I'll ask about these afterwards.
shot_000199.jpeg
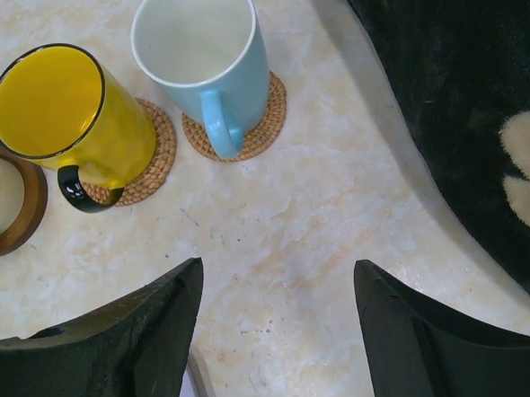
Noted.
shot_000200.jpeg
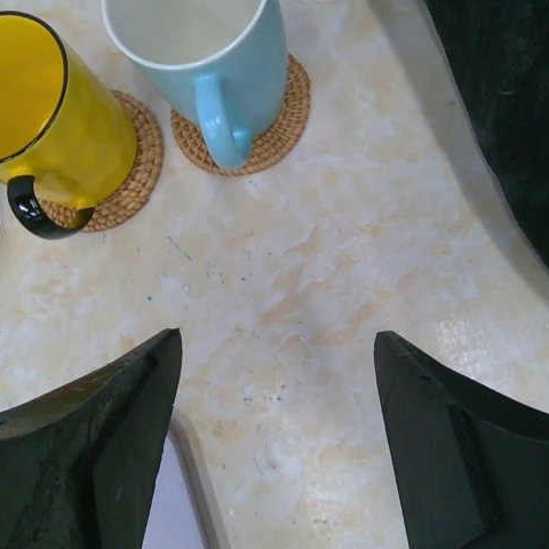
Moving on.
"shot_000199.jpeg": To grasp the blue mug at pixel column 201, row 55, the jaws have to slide left.
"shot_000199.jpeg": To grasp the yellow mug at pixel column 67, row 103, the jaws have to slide left.
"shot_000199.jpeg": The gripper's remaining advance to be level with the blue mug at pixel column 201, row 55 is 20 centimeters.
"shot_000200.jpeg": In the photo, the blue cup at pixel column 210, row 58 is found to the left of the gripper.
